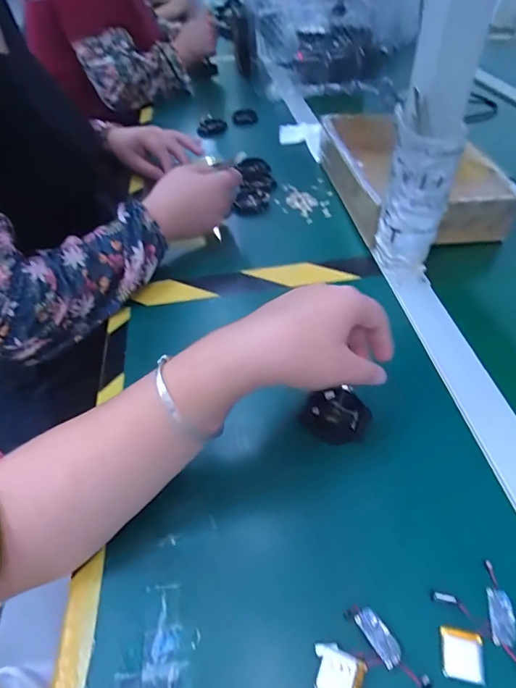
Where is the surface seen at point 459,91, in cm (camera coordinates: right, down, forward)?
(16.5, -20.7, 35.0)

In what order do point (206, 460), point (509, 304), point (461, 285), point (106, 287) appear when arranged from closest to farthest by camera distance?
point (206, 460), point (106, 287), point (461, 285), point (509, 304)

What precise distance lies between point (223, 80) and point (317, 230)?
84.1cm

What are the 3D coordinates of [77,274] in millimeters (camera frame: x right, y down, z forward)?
(-177, -68, 417)

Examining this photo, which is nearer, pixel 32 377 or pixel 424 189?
pixel 424 189

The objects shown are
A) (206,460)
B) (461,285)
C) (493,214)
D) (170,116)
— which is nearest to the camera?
(206,460)

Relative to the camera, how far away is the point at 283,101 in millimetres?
890

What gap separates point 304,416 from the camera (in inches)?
14.09

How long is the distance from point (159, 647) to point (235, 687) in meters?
0.048

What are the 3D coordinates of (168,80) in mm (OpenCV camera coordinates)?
(-205, -603, 978)

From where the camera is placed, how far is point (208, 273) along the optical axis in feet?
1.663

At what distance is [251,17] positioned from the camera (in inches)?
39.61

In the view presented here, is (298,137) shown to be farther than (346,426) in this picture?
Yes

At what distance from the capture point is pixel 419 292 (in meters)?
0.459

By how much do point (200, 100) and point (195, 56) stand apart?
11.5 centimetres

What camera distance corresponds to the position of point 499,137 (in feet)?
2.718

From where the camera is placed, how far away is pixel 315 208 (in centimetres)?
59.7

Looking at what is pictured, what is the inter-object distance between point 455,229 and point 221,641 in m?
0.471

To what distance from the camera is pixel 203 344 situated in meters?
0.272

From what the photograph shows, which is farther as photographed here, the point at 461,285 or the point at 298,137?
the point at 298,137

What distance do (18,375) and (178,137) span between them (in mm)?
426

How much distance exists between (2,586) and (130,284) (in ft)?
0.920

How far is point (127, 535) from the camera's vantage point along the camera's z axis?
28.9 centimetres
